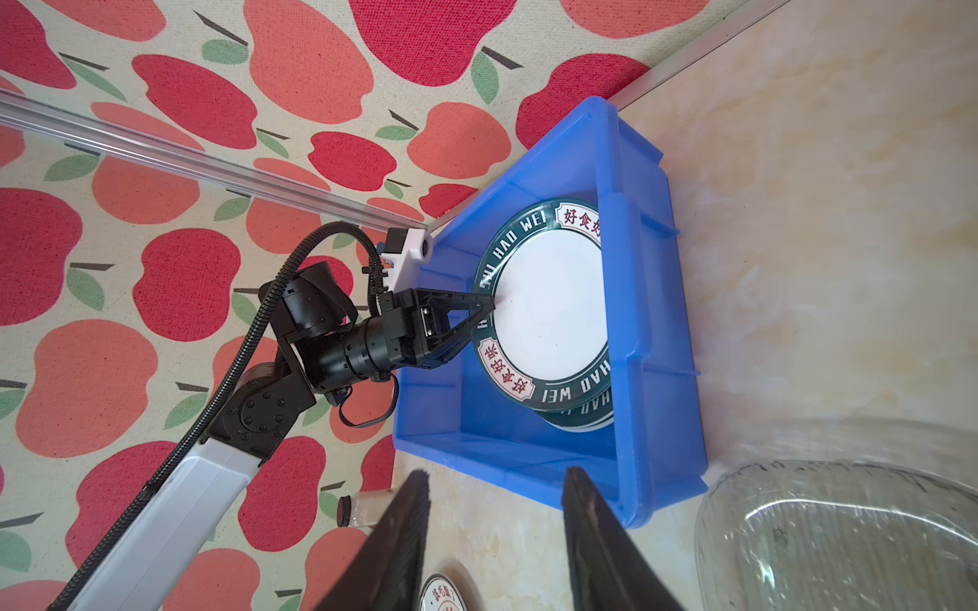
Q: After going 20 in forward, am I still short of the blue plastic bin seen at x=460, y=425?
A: No.
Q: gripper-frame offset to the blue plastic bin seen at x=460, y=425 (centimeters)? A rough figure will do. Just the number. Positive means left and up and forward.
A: (+5, -29, +30)
